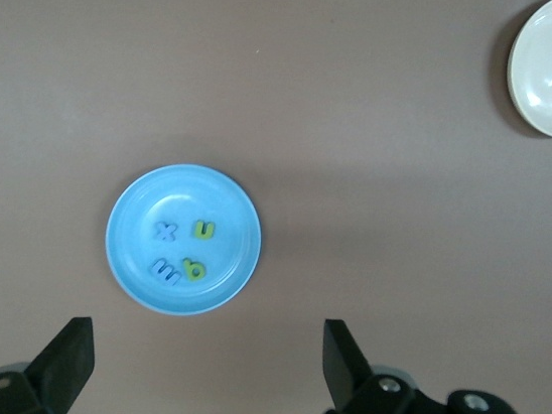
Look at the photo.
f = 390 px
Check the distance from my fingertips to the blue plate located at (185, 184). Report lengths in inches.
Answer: approx. 14.4 in
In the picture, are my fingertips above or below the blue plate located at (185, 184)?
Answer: below
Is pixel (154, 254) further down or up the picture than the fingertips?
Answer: up
